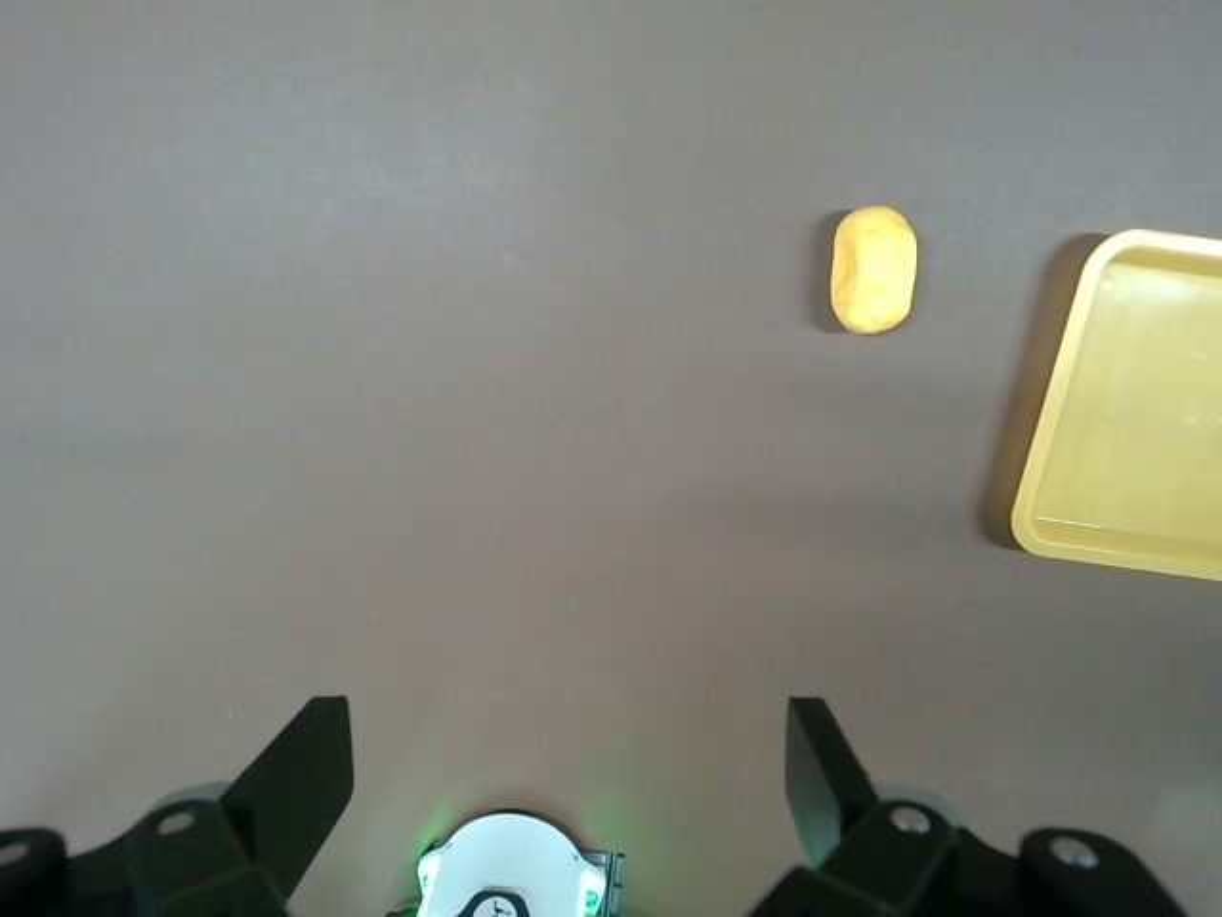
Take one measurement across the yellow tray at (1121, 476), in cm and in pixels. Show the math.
Real size ≈ 26.5 cm
Edge pixels: (1114, 563), (1158, 234)
Size in pixels = √((1158 - 1114)² + (563 - 234)²) = 332 px
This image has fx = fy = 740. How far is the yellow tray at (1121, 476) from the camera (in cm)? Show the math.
Depth = focal length × real size / size in pixels = 740 × 26.5 / 332 = 59.1 cm
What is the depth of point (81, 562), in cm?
68.6
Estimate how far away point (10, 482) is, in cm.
66.8
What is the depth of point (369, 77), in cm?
56.4
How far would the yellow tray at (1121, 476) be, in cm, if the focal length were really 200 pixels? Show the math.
Depth = focal length × real size / size in pixels = 200 × 26.5 / 332 = 16.0 cm
